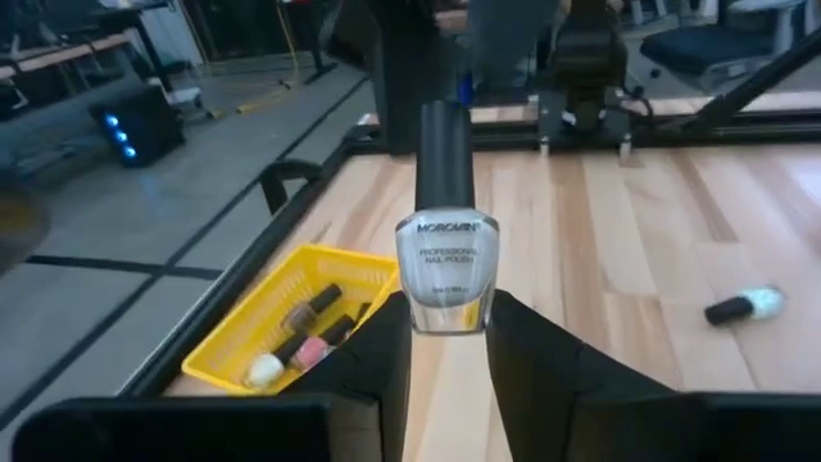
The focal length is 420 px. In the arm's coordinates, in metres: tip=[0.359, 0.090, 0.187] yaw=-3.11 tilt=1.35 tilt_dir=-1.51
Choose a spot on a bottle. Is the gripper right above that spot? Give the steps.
Bottle: pixel (445, 263)
Where the gripper would land: (451, 307)
Offset right in the picture ≈ 0.001 m
Offset up in the picture ≈ -0.003 m
Picture right, in the arm's axes = (cos(yaw), sin(yaw)) = (cos(-3.11), sin(-3.11)) = (-1.000, -0.032)
Picture up, in the arm's axes = (-sin(yaw), cos(yaw)) = (0.032, -1.000)
Move = offset right × picture right + offset up × picture up = 0.001 × (-1.000, -0.032) + (-0.003) × (0.032, -1.000) = (-0.001, 0.003) m
Goal = tip + move = (0.359, 0.090) + (-0.001, 0.003) = (0.358, 0.093) m
Length of the move = √((-0.001)² + 0.003²) = 0.003 m
Lined up (within 0.02 m)? 0.003 < 0.02, so yes
